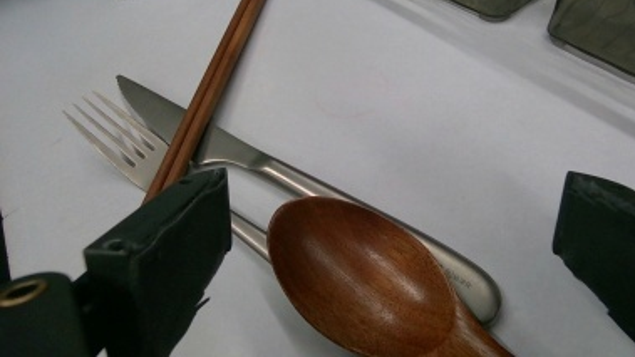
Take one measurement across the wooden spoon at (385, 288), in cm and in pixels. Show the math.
Physical size: about 4.0 cm
Edge pixels: (327, 335), (430, 253)
Apparent size = sqrt((430 - 327)^2 + (335 - 253)^2) = 132 px
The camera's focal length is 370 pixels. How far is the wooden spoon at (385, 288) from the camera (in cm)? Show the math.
Depth = focal length * physical size / apparent size = 370 * 4.0 / 132 = 11.2 cm
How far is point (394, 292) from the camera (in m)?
0.111
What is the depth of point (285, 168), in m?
0.161
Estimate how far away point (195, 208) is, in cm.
6.7
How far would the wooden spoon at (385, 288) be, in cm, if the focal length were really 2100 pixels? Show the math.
Depth = focal length * physical size / apparent size = 2100 * 4.0 / 132 = 63.6 cm
